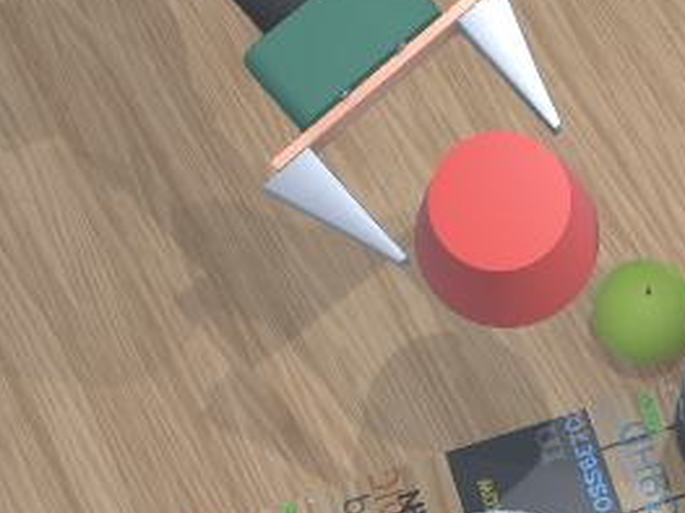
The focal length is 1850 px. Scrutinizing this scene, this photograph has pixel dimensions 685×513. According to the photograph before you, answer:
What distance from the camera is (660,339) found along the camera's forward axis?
1.031 meters

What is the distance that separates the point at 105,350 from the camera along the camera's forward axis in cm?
110.7

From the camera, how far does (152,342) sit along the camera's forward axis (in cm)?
110.6

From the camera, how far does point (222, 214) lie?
113.4 centimetres
